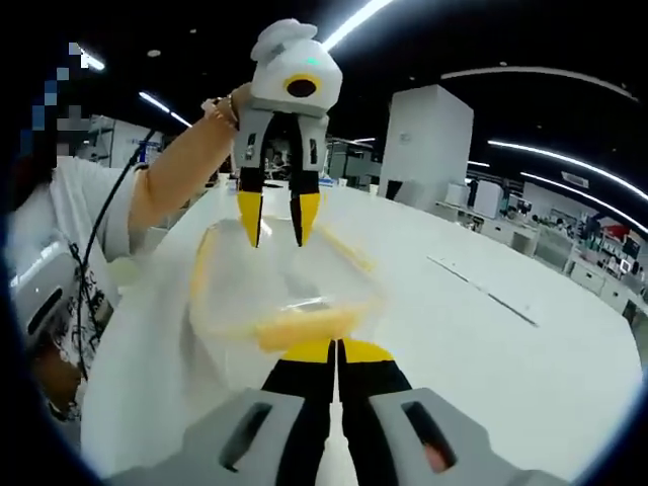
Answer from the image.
Estimate the camera's range to pixel (x=490, y=151). Reply in plain English. Answer: I'd estimate 4.03 m.
At what distance from the camera does pixel (x=451, y=141) appear? Reply in plain English. Answer: About 2.77 m.
How much distance separates the camera from pixel (x=435, y=249)? Reply in plain English. Answer: About 0.54 m from the camera.
Which of pixel (x=486, y=139) and pixel (x=182, y=242) is the camera farther from? Reply in plain English. Answer: Pixel (x=486, y=139) is the more distant one.
Please tell me the depth of pixel (x=411, y=142) as seen from the camera. Reply in plain English. Answer: Maybe 3.05 m.
Compute the depth of pixel (x=319, y=322) in camera coordinates. Reply in plain English. Answer: I'd say 0.11 m.
Please compute the straight-line distance between pixel (x=486, y=139) and pixel (x=411, y=142). Reply in plain English. Answer: approx 2.43 m
